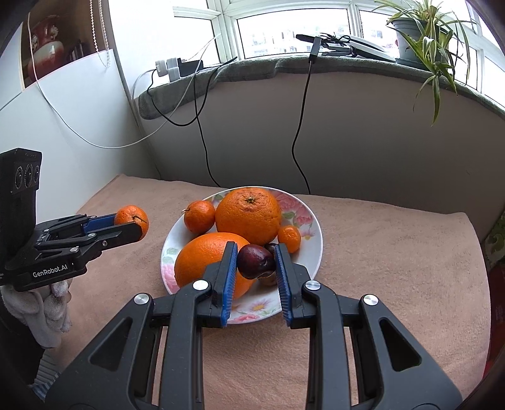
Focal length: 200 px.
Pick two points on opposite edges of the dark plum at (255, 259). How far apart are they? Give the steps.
True size ≈ 2.1 cm
Opposite edges: (253, 244), (258, 278)
Size in pixels = √((258 − 253)² + (278 − 244)²) = 34 px
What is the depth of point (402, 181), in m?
0.33
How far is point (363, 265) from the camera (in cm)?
17.9
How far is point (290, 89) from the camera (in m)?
0.31
